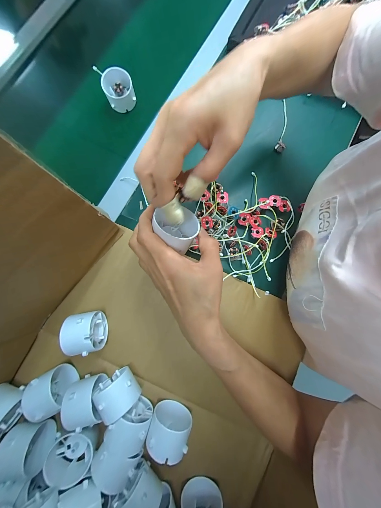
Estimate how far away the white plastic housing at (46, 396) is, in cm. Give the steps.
Opposite edges: (21, 410), (79, 377)
True size ≈ 8.4 cm
Apparent size = √((79 - 21)² + (410 - 377)²) = 67 px
Focal length ≈ 180 px
Depth = focal length · true size / apparent size = 180 · 8.4 / 67 = 22.6 cm
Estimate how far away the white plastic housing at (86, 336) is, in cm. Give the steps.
Opposite edges: (59, 333), (108, 333)
True size ≈ 6.5 cm
Apparent size = 108 - 59 = 49 px
Depth = focal length · true size / apparent size = 180 · 6.5 / 49 = 23.9 cm
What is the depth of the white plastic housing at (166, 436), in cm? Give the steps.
Opposite edges: (174, 400), (162, 464)
True size ≈ 8.0 cm
Apparent size = √((174 - 162)² + (464 - 400)²) = 65 px
Depth = focal length · true size / apparent size = 180 · 8.0 / 65 = 22.2 cm
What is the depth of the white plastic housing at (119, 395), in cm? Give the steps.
Opposite edges: (97, 410), (136, 379)
True size ≈ 6.3 cm
Apparent size = √((136 - 97)² + (410 - 379)²) = 50 px
Depth = focal length · true size / apparent size = 180 · 6.3 / 50 = 22.7 cm
